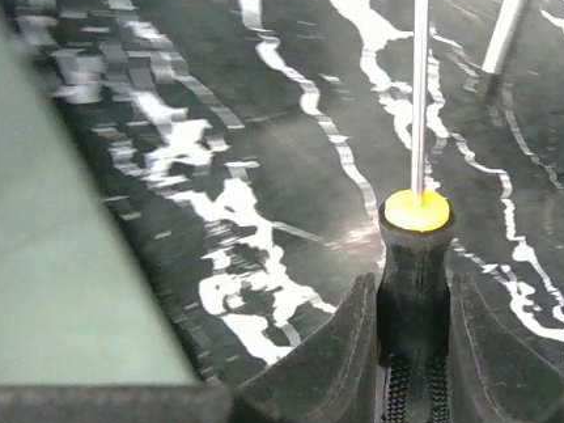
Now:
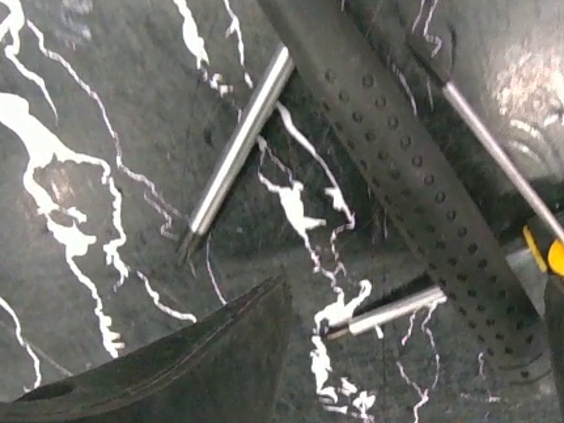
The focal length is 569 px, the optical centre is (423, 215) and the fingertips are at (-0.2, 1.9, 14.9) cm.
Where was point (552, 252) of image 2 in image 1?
out of view
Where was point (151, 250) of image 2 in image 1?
[462, 109]
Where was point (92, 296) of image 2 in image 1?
[422, 162]
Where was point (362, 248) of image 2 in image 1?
out of view
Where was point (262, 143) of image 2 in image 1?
out of view
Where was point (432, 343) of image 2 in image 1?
out of view
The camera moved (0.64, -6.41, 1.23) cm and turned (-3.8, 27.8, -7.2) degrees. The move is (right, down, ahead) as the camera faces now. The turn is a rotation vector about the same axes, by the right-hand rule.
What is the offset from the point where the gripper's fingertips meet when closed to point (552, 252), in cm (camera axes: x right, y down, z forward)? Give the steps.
In image 1: out of view, so can't triangulate
Estimated depth: about 15.4 cm
Right of the camera = (x - centre x) * depth / focal length = (552 - 423) * 15.4 / 569 = 3.5 cm
Down from the camera = (y - centre y) * depth / focal length = (252 - 215) * 15.4 / 569 = 1.0 cm
From the fingertips = (right, down, depth) - fingertips = (3.5, 1.0, 15.4) - (-0.2, 1.9, 14.9) = (3.7, -0.9, 0.5) cm
Is that point where the fingertips would close? maybe
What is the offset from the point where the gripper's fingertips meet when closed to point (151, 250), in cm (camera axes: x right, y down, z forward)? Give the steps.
In image 1: (462, 109)
Lens distortion: small
Corrected for the turn = (462, 109) rotated by (3.8, -27.8, 7.2) degrees = (188, 45)
Parallax in y = 45 - 250 = -205 px
Pixels from centre = 45 - 215 = -170 px
Depth = (focal length * move down - pixels from centre * move ahead) / parallax = (569 * (-6.41) - (-170) * 1.23) / (-205) = (-3647.29 - (-209.1)) / (-205) = -3438.19 / (-205) = 16.8 cm
Right of the camera = (x - centre x) * depth / focal length = (151 - 423) * 16.8 / 569 = -8.0 cm
Down from the camera = (y - centre y) * depth / focal length = (250 - 215) * 16.8 / 569 = 1.0 cm
From the fingertips = (right, down, depth) - fingertips = (-8.0, 1.0, 16.8) - (-0.2, 1.9, 14.9) = (-7.8, -0.9, 1.9) cm
Is that point where the fingertips would close? no
